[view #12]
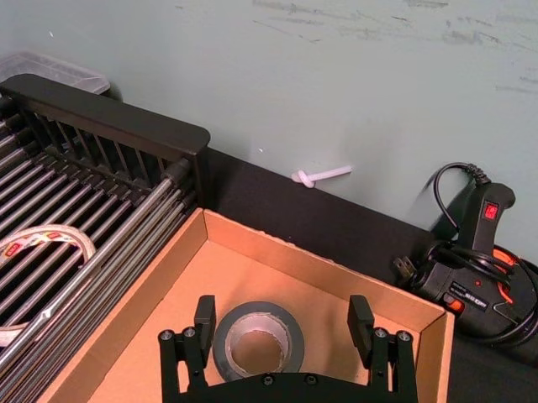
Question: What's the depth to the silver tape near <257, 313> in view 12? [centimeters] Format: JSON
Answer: {"result_cm": 23.2}

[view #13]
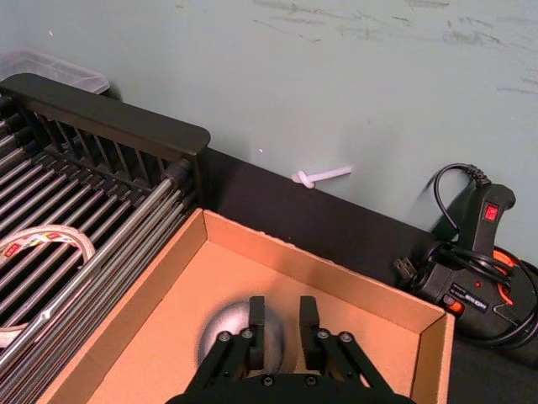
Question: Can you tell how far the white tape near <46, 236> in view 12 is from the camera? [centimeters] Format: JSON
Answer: {"result_cm": 27.3}

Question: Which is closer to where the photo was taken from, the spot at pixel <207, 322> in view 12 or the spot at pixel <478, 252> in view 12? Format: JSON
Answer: {"result": "spot at pixel <207, 322> in view 12"}

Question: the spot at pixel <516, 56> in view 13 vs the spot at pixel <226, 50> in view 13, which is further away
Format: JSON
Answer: {"result": "spot at pixel <226, 50> in view 13"}

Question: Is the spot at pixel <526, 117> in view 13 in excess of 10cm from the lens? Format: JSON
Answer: {"result": true}

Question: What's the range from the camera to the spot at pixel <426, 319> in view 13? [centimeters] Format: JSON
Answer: {"result_cm": 23.5}

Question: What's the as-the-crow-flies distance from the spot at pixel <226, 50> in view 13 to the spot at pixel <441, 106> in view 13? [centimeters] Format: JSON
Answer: {"result_cm": 18.9}

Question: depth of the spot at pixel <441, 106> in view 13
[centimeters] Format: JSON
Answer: {"result_cm": 24.5}

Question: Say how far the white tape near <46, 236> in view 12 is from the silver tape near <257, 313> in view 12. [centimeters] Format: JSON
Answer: {"result_cm": 18.8}

